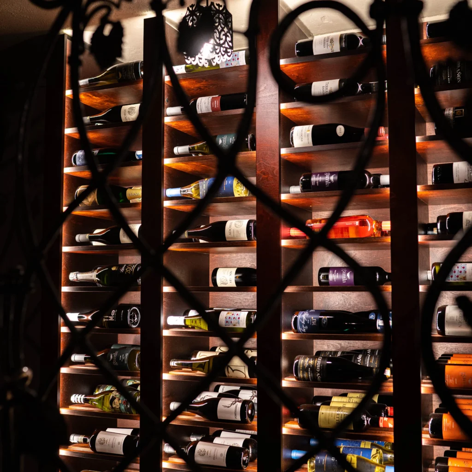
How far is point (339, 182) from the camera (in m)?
2.227
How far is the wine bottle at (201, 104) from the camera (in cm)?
243.9
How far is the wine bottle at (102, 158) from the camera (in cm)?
273.4
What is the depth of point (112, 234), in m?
2.713
